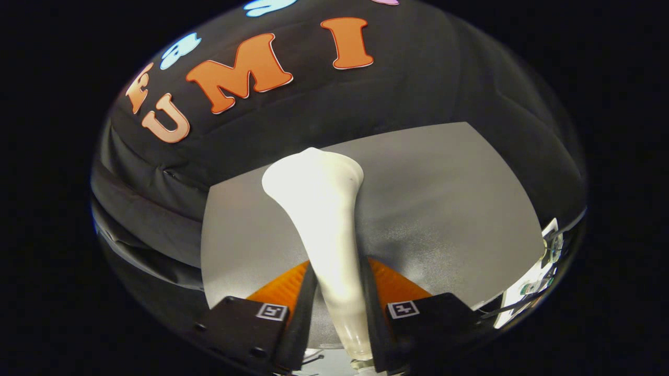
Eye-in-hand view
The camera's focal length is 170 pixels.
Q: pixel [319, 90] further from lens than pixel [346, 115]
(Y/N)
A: N
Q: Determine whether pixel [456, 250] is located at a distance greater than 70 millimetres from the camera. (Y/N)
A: Y
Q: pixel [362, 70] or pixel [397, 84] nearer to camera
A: pixel [362, 70]
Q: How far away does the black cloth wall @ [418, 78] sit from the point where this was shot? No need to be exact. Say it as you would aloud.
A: five hundred ninety-two millimetres
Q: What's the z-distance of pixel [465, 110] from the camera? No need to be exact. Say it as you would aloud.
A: seven hundred eighty-four millimetres
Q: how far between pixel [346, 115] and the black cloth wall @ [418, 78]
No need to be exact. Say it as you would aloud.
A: four hundred seventy-three millimetres
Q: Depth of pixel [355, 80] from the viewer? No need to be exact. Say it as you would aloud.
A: five hundred ninety-nine millimetres
